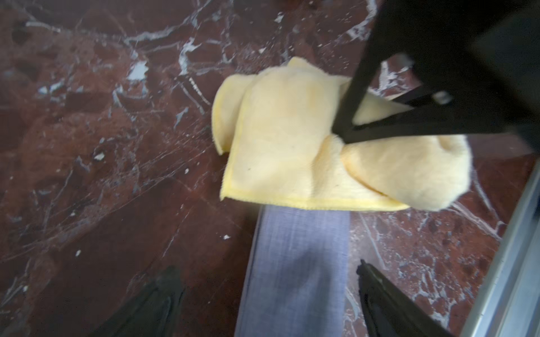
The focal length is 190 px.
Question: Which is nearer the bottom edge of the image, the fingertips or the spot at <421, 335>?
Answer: The spot at <421, 335>

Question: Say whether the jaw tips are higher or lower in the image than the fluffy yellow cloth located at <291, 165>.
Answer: Lower

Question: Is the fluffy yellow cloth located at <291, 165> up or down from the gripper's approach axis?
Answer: Up

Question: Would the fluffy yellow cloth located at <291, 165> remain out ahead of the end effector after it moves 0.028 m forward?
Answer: Yes

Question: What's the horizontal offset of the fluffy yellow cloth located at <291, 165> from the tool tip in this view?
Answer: Right: 1.5 cm

